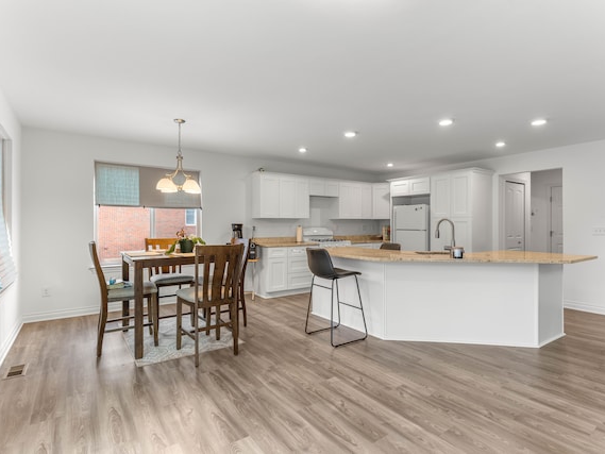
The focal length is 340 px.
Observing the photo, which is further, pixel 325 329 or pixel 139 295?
pixel 325 329

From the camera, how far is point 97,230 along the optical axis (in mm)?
4840

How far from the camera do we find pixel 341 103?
11.2 ft

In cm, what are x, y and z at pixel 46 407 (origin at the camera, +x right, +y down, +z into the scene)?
(-170, 120, 233)

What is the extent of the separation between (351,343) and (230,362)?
3.95 feet

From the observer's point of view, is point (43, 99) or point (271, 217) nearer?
point (43, 99)

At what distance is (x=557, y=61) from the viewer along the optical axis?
2.44 metres

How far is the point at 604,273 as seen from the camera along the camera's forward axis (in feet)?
15.2

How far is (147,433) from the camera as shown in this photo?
6.66 feet

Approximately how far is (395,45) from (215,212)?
13.4 ft

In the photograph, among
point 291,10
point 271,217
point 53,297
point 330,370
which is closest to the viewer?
point 291,10

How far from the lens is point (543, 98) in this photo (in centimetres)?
314

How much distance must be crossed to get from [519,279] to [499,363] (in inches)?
34.6

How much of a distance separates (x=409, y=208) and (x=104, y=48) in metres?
5.48

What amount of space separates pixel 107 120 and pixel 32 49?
5.33 feet

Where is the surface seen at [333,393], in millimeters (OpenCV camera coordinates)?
(223, 1195, 2462)

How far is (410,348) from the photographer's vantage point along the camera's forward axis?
331 cm

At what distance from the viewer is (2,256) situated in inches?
132

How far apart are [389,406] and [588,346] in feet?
8.23

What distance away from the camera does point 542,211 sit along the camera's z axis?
23.4ft

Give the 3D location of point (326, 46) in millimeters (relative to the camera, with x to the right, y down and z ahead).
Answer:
(166, -1213, 2309)

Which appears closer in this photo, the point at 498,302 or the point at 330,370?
the point at 330,370

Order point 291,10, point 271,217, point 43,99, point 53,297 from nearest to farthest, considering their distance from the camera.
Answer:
point 291,10, point 43,99, point 53,297, point 271,217
